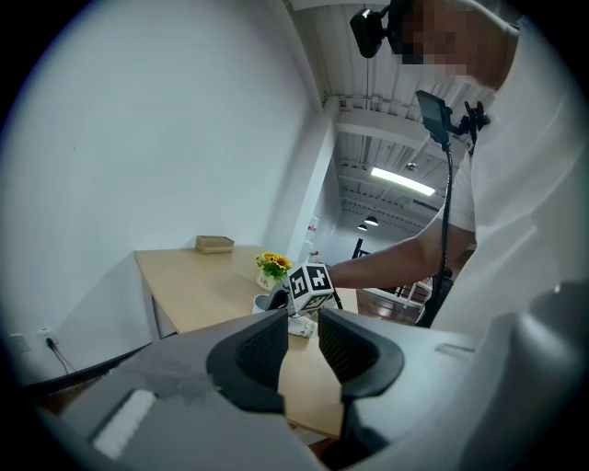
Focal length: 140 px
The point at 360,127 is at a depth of 1.45 m.
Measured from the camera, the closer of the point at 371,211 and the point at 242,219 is the point at 242,219.
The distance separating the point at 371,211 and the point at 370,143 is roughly 2.36 m.
